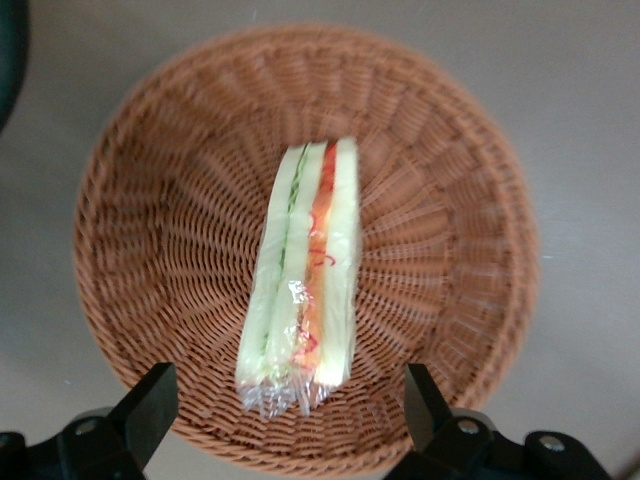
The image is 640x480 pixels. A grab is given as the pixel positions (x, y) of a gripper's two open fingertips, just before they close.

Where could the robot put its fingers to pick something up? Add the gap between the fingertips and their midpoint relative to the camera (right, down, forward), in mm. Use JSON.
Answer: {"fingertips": [[233, 303], [374, 315]], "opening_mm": 74, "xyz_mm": [-10, 34, 202]}

